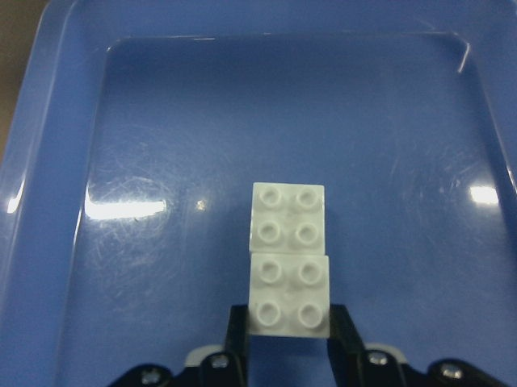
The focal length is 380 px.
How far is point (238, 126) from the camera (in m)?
0.204
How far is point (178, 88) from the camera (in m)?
0.214
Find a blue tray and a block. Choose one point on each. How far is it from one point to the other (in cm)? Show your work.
Blue tray: pixel (158, 106), depth ≈ 20.9 cm
Block: pixel (289, 298), depth ≈ 14.6 cm
Gap across the image ≈ 11.2 cm
Depth gap = 20.9 - 14.6 = 6.3 cm
Total distance = sqrt(gap across the image^2 + depth gap^2) = sqrt(11.2^2 + 6.3^2) = 12.9 cm
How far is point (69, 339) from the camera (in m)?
0.163
